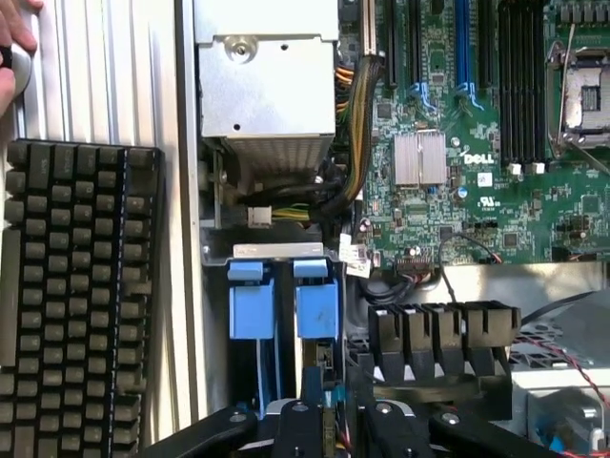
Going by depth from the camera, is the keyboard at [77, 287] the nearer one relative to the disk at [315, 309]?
No

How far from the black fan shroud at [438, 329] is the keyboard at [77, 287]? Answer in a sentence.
The distance is about 0.286m.

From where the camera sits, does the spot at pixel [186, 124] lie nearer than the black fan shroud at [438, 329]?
Yes

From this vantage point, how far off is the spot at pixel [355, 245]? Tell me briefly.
Approximately 0.268m.

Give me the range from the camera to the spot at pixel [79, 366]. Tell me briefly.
Approximately 0.312m.

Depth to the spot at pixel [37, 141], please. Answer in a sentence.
That's 0.311m.

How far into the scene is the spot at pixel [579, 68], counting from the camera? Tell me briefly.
Somewhere near 0.328m.

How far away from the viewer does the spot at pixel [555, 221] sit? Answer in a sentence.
The spot at pixel [555, 221] sits about 0.333m away.

